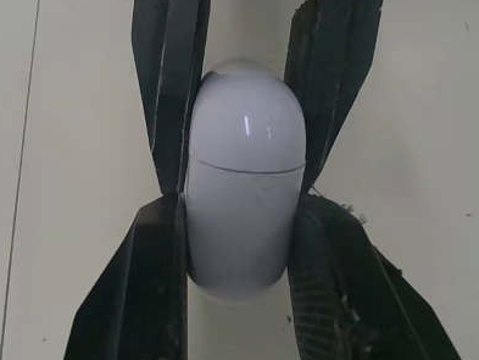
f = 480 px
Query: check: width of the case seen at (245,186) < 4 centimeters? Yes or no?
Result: Yes
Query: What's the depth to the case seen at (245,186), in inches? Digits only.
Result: 3.1
